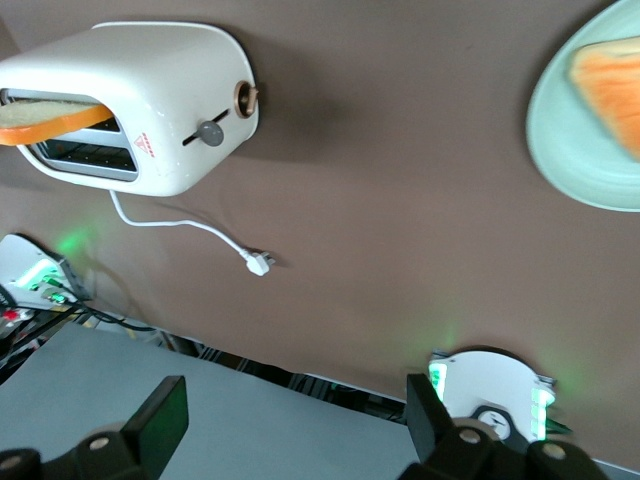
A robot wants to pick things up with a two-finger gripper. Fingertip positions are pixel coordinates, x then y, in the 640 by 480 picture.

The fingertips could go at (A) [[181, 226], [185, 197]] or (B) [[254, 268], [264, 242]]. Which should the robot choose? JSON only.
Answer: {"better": "B", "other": "slips"}

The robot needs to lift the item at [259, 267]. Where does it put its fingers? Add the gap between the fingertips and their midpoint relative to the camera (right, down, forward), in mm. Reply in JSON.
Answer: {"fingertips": [[258, 242], [275, 271]], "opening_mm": 63, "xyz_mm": [-94, 27, 630]}

